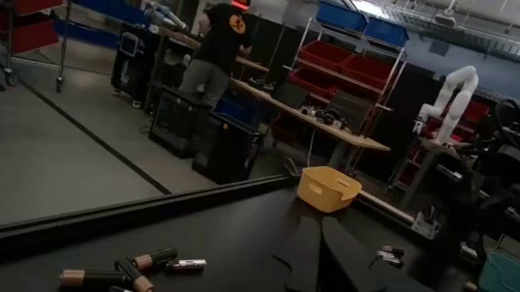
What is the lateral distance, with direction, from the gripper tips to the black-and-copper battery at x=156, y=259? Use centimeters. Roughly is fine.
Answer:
left: 14 cm
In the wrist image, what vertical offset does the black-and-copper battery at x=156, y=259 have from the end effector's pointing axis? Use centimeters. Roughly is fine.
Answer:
down: 14 cm
